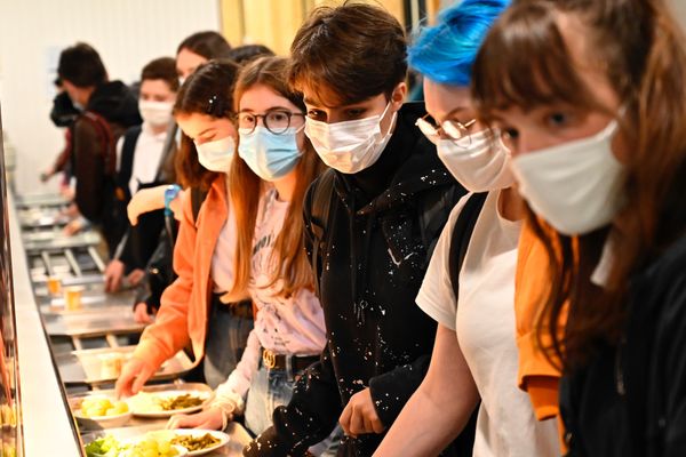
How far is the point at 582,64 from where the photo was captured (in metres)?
1.11

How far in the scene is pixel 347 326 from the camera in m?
2.35

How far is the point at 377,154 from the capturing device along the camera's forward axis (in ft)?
7.50

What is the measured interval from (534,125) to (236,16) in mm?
10054

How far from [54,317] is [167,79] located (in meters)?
1.38

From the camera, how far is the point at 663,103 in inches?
43.2

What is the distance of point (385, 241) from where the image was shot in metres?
2.26

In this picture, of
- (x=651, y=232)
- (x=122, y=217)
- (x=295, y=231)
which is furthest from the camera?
(x=122, y=217)

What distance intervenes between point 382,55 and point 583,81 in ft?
3.79

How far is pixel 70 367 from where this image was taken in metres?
4.01

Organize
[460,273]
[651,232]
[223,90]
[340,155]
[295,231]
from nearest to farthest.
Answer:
[651,232]
[460,273]
[340,155]
[295,231]
[223,90]

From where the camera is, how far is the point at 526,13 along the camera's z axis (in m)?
1.16

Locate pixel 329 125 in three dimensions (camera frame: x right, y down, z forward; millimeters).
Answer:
(-25, -197, 2271)

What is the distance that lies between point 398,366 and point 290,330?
68 cm

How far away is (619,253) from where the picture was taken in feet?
3.69

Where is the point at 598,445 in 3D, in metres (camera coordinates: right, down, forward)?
(0.26, 0.22, 1.20)

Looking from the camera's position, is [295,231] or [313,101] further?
[295,231]

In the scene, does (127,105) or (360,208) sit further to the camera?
(127,105)

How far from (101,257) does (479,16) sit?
5791mm

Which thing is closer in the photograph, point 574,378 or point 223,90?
point 574,378

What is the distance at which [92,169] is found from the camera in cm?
717

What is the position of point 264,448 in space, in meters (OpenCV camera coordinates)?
(-0.17, 0.48, 2.62)

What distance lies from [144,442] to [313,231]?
0.76 metres
